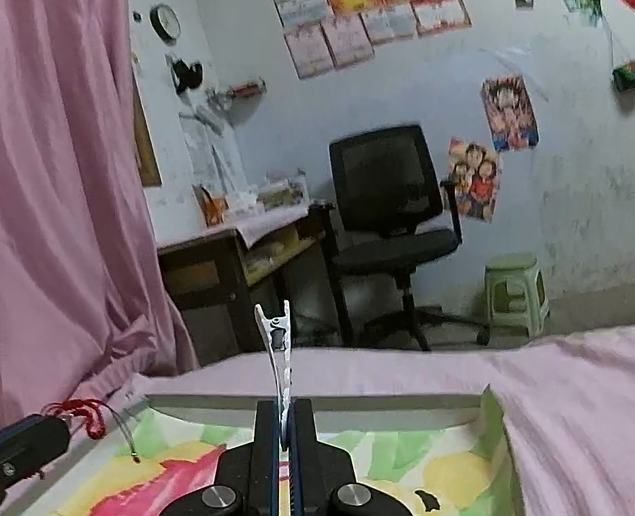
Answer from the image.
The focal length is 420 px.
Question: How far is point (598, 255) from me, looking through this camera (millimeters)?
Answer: About 1799 mm.

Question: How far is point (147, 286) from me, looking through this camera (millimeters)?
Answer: About 964 mm.

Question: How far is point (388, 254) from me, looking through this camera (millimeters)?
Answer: About 1519 mm.

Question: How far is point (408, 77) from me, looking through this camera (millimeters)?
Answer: About 1884 mm.

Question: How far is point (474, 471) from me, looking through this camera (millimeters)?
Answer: About 258 mm.

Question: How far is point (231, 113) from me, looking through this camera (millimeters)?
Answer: About 2110 mm.

